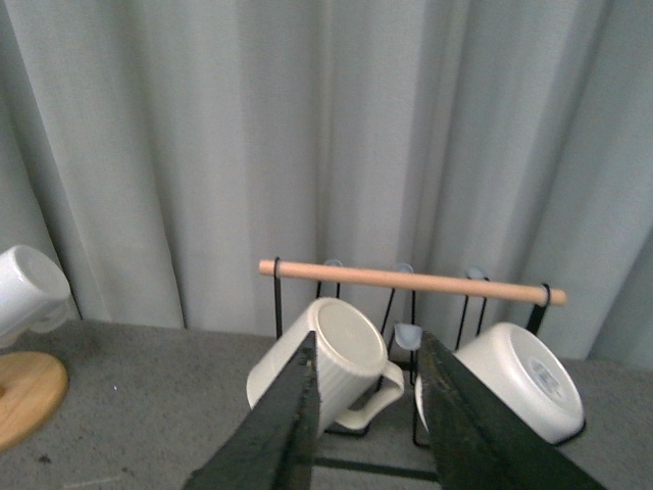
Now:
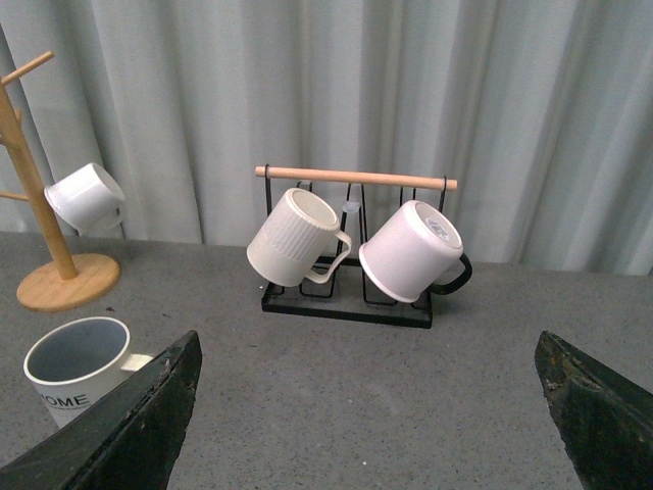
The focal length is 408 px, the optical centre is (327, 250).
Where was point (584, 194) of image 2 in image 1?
out of view
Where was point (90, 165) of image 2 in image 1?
[11, 252]
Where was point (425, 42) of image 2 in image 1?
[505, 75]
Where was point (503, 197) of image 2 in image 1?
[590, 280]
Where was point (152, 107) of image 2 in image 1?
[109, 161]
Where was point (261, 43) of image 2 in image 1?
[268, 74]
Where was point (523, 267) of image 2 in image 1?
[609, 367]
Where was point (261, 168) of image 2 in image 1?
[269, 264]
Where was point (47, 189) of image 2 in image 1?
out of view
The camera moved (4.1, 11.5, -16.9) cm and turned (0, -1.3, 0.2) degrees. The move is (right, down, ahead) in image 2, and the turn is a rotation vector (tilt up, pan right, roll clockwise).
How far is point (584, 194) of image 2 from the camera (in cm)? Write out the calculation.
In image 1: out of view, so can't triangulate
Depth by eye ≈ 60.6 cm
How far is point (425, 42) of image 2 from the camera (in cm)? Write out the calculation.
In image 1: (505, 75)
Lens distortion: small
With the camera's turn undone = (505, 75) rotated by (0, 1.3, -0.2) degrees = (516, 73)
Shift in x = 516 - 425 = 91 px
Pixels from centre = 516 - 327 = 189 px
Depth = (focal length × move right - pixels from centre × move ahead) / shift = (408 × 4.1 - 189 × (-16.9)) / 91 = (1672.8 - (-3194.1)) / 91 = 4866.9 / 91 = 53.5 cm
